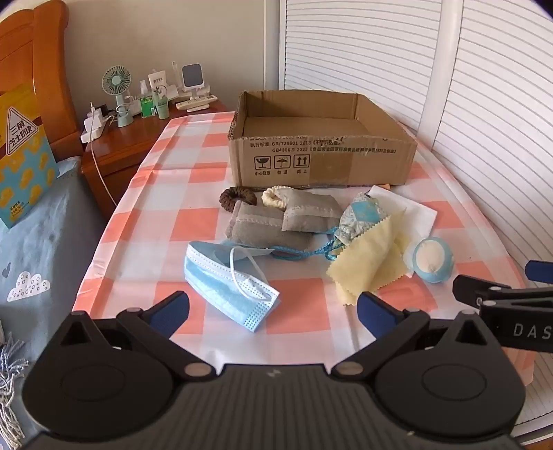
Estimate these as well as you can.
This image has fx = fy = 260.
Kindly provide the distance between the blue-and-white plush toy located at (430, 258) and the patterned pouch located at (359, 216).
[a] 0.212m [b] 0.054m [c] 0.134m [d] 0.085m
[d] 0.085m
Please report the distance between the lens and the yellow cloth located at (366, 263).
[a] 0.358m [b] 0.222m
[b] 0.222m
how far apart the open cardboard box located at (321, 156) and the blue face mask located at (230, 282)
[a] 0.307m [b] 0.198m
[b] 0.198m
What's the depth of the blue face mask located at (230, 282) in this frame?
[a] 0.098m [b] 0.429m [c] 0.205m
[c] 0.205m
Tell me if the blue-and-white plush toy located at (430, 258) is farther away than the open cardboard box located at (321, 156).
[a] Yes [b] No
[b] No
Find the depth of the wooden nightstand located at (118, 138).
[a] 0.425m [b] 0.628m [c] 0.288m [d] 0.195m
[b] 0.628m
Compute the depth of the pink-and-white checked tablecloth located at (180, 215) in camera coordinates.
[a] 0.316m [b] 0.613m
[a] 0.316m
Point (325, 141) vs the patterned pouch located at (359, 216), which is nearer the lens?
[a] point (325, 141) [b] the patterned pouch located at (359, 216)
[b] the patterned pouch located at (359, 216)
